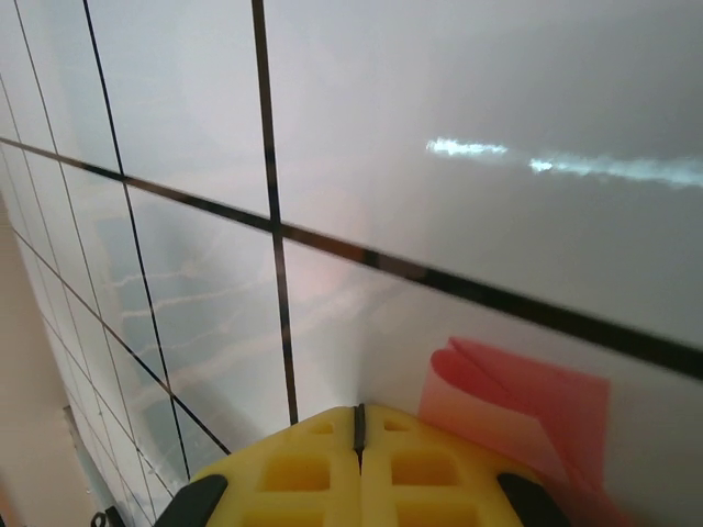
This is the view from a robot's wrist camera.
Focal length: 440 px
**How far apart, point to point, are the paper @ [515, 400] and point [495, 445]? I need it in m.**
about 0.011 metres

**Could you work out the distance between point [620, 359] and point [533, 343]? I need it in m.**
about 0.011 metres

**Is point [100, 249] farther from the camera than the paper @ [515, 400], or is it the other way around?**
point [100, 249]

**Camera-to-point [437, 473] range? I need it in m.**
about 0.071 metres

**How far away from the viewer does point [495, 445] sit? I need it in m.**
about 0.071 metres

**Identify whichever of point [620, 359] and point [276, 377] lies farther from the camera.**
point [276, 377]

